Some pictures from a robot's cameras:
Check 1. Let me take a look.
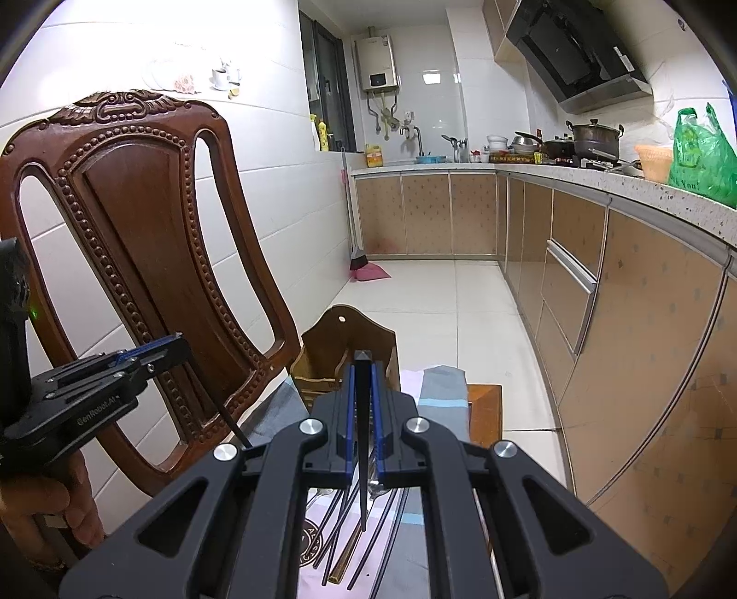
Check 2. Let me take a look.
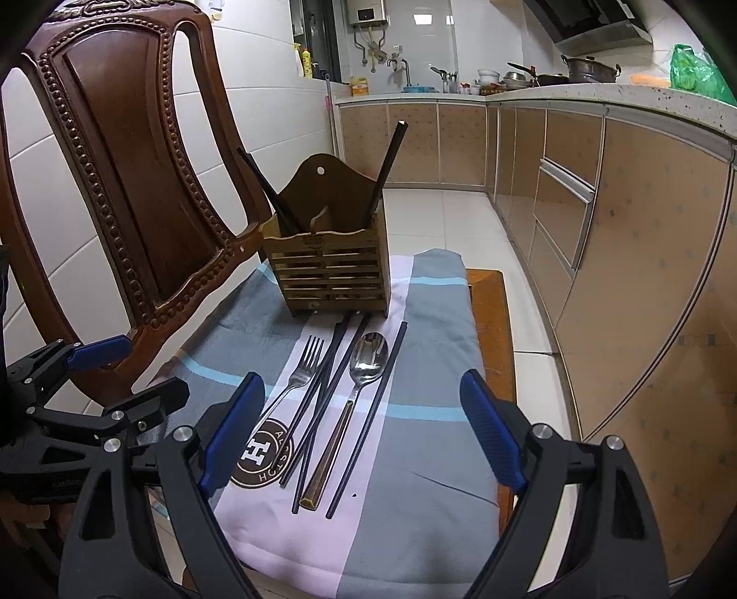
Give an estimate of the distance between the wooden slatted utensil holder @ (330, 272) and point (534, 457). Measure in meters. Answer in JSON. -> {"answer_m": 0.293}
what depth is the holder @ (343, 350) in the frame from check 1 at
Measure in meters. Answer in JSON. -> {"answer_m": 0.408}
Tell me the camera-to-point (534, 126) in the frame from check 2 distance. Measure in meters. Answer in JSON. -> {"answer_m": 0.807}
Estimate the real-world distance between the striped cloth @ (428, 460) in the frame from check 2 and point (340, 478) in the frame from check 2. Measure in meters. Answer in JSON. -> {"answer_m": 0.074}
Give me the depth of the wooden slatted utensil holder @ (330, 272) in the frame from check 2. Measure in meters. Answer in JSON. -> {"answer_m": 0.330}
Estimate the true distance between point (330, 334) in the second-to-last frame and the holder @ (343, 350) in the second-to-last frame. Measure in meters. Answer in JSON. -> {"answer_m": 0.031}
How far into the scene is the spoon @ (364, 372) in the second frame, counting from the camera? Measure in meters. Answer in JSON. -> {"answer_m": 0.285}
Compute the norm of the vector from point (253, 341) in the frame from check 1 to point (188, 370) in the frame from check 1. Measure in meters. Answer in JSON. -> {"answer_m": 0.770}
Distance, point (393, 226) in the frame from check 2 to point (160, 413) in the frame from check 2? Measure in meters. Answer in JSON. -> {"answer_m": 1.598}
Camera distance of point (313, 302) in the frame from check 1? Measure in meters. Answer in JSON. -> {"answer_m": 1.560}
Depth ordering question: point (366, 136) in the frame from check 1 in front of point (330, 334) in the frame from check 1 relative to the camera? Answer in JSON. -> {"answer": false}
